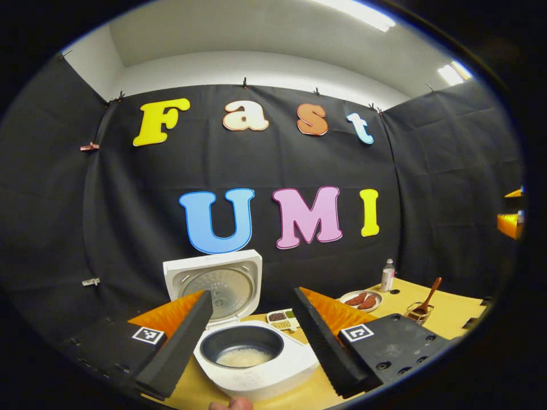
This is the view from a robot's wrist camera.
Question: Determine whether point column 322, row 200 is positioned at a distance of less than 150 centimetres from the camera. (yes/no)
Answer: yes

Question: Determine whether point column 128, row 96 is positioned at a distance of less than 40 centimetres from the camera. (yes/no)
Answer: no

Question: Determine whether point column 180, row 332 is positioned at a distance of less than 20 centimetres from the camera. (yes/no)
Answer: yes

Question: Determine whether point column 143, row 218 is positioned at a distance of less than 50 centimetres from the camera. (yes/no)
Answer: no

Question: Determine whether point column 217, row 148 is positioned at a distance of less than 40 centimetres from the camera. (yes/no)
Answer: no

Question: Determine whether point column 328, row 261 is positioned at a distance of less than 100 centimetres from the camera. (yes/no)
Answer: yes

